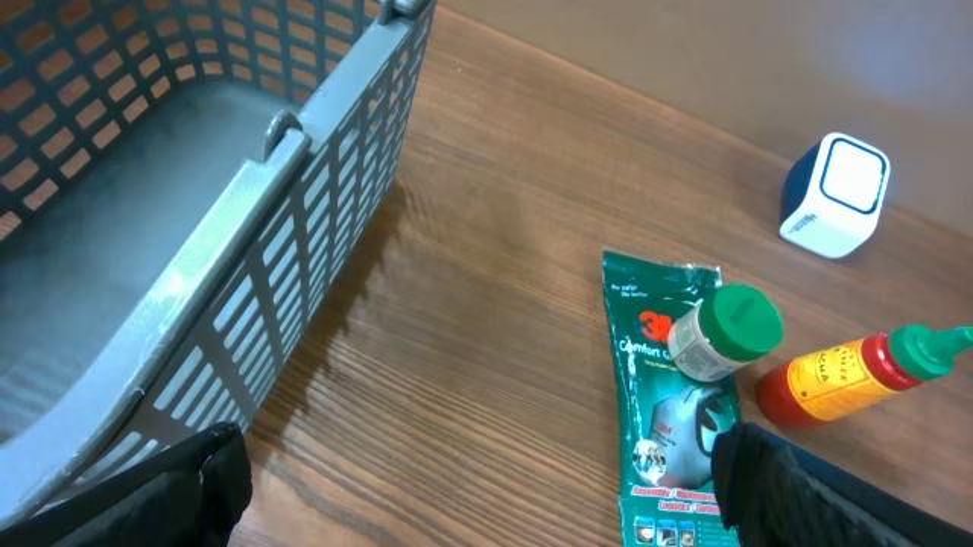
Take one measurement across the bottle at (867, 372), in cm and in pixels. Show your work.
Actual size: about 4.9 cm
Edges: (856, 340), (877, 400)
Size in pixels = sqrt((877 - 856)^2 + (400 - 340)^2) = 64 px
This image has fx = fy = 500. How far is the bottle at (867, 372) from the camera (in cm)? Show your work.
Distance = focal length * actual size / size in pixels = 500 * 4.9 / 64 = 38.3 cm
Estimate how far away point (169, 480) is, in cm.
7.3
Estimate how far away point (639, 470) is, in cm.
40.9
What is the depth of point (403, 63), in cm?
30.0
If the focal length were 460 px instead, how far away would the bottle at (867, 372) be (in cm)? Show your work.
Distance = focal length * actual size / size in pixels = 460 * 4.9 / 64 = 35.2 cm
